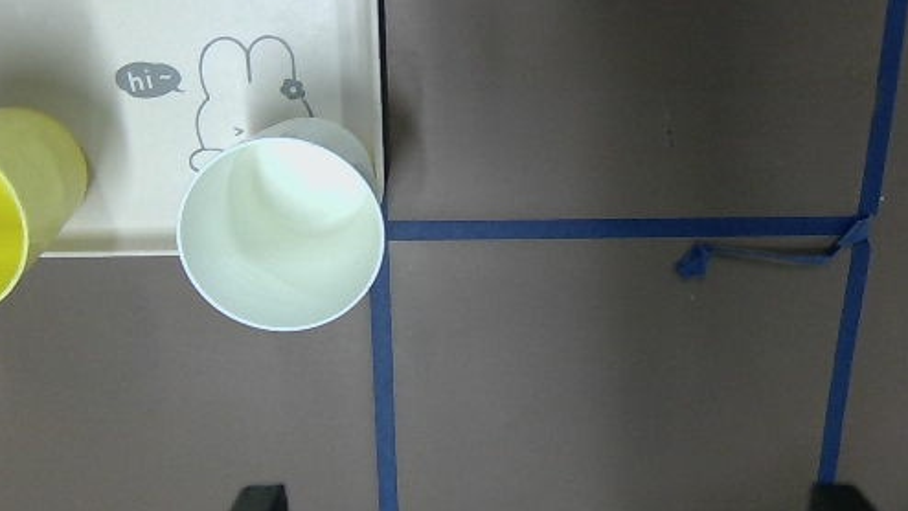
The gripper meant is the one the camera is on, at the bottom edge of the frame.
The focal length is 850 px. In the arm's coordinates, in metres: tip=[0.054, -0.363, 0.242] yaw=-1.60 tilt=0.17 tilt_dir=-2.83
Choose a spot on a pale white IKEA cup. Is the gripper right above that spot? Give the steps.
Pale white IKEA cup: at (283, 236)
Spot straight below the gripper: (488, 174)
Gap right in the picture ~ -0.096 m
Gap up in the picture ~ -0.023 m
Picture right, in the arm's axes = (cos(yaw), sin(yaw)) = (cos(-1.60), sin(-1.60)) = (-0.029, -1.000)
Picture up, in the arm's axes = (-sin(yaw), cos(yaw)) = (1.000, -0.029)
Move = gap right * picture right + gap up * picture up = -0.096 * (-0.029, -1.000) + (-0.023) * (1.000, -0.029) = (-0.020, 0.097) m
Target = tip + move = (0.054, -0.363) + (-0.020, 0.097) = (0.034, -0.266) m
Length of the move = sqrt((-0.020)**2 + 0.097**2) = 0.099 m
Lined up (within 0.02 m)? 0.099 >= 0.02, so no
